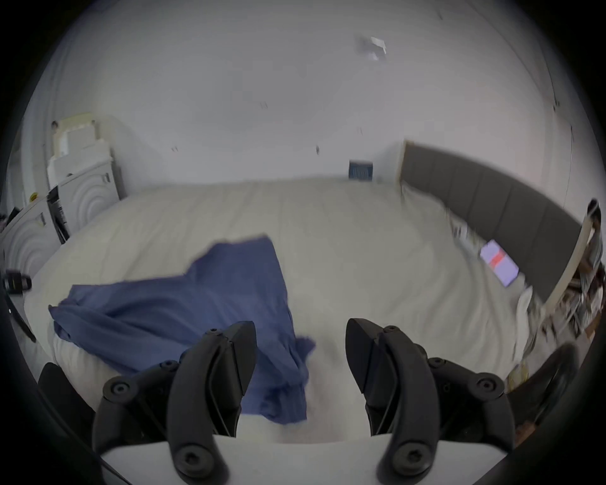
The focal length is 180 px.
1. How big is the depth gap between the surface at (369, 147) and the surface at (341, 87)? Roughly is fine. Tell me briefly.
by 9 inches
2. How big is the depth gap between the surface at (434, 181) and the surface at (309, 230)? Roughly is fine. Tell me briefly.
by 9 inches
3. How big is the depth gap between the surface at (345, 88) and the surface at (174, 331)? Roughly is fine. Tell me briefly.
by 24 inches
